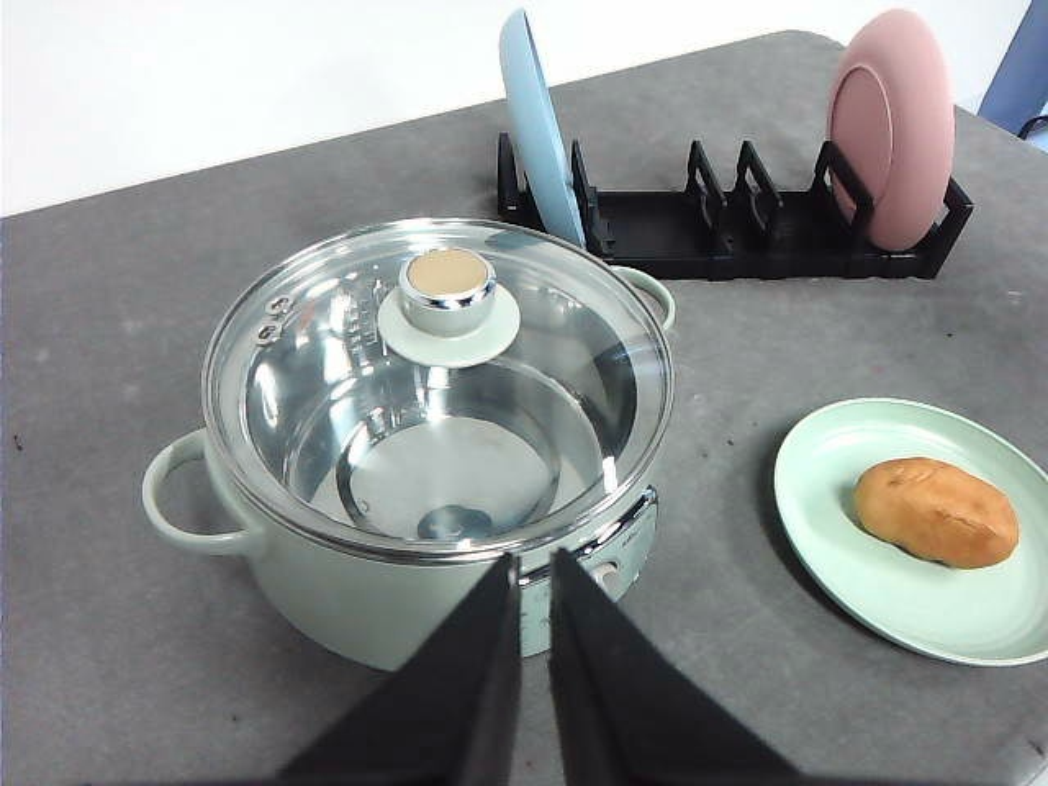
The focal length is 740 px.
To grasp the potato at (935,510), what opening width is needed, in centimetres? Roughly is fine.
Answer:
6 centimetres
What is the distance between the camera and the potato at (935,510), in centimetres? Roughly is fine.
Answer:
46 centimetres
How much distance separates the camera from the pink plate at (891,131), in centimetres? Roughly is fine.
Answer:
60 centimetres
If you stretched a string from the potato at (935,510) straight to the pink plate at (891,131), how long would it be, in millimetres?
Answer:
316 millimetres
